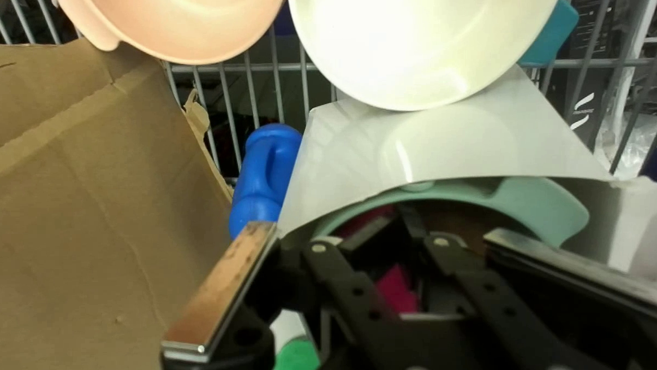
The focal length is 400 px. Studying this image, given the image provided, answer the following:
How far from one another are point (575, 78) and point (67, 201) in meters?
0.314

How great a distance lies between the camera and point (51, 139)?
0.197 meters

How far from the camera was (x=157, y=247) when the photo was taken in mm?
263

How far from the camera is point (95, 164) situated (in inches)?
8.67

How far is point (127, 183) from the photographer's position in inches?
9.50

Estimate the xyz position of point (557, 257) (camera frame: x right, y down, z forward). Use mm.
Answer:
(65, 21, 115)

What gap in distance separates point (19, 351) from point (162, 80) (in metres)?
0.185

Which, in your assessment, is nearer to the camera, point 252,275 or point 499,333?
point 499,333

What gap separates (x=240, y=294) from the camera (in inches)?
4.04

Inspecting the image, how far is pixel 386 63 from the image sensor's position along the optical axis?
0.224 m

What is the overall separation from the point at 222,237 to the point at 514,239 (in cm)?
25.9

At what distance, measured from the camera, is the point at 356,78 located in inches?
8.47

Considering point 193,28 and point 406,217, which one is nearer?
point 406,217

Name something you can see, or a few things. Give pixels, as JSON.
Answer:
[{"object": "pale green pot", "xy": [546, 203]}]

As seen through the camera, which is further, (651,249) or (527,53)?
(527,53)

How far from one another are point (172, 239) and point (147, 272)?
0.029m

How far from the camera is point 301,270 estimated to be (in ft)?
0.394

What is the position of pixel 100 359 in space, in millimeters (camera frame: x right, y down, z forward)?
(-129, 99, 225)
